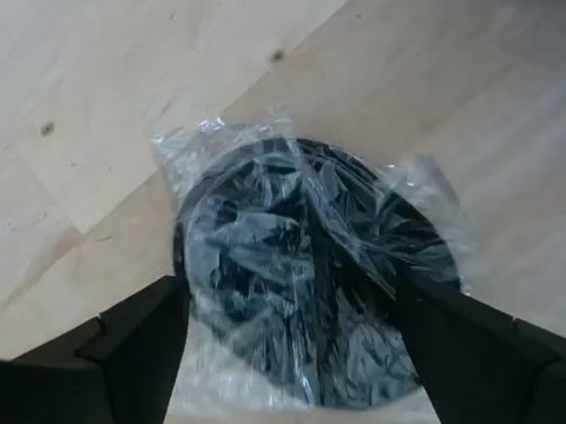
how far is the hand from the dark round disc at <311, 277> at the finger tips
Something like 6 mm.
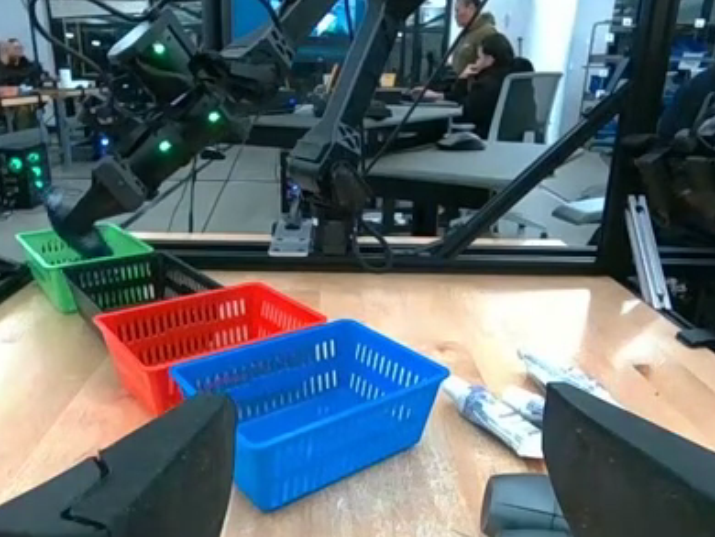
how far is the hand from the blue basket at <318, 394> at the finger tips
Something like 345 mm.
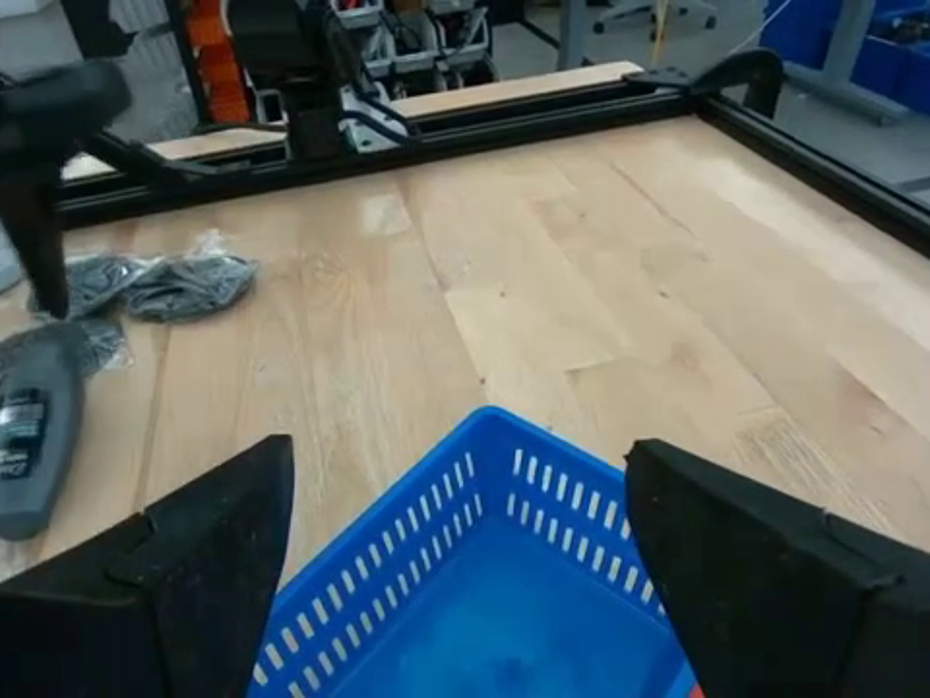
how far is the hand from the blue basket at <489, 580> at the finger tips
Something like 175 mm.
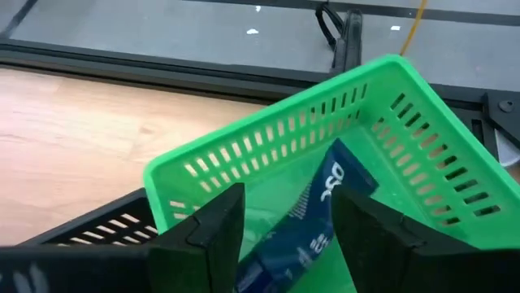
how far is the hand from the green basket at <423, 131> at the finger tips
Something like 97 mm.
